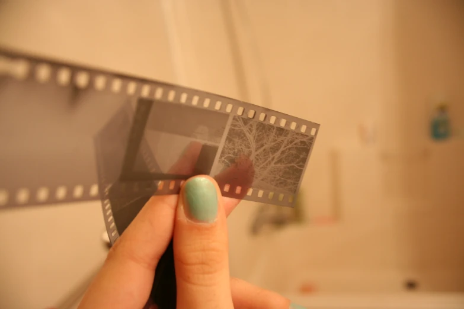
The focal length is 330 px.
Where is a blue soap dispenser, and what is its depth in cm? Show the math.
Position in the image: (440, 123)
Endpoints: (439, 139), (442, 102)
Apparent size = √((442 − 439)² + (139 − 102)²) = 37 px
True size ≈ 17.0 cm
Distance from the camera = focal length × true size ÷ apparent size = 330 × 17.0 ÷ 37 = 151.6 cm
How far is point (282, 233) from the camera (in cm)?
158.8
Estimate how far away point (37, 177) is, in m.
0.386
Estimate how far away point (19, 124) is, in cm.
36.7
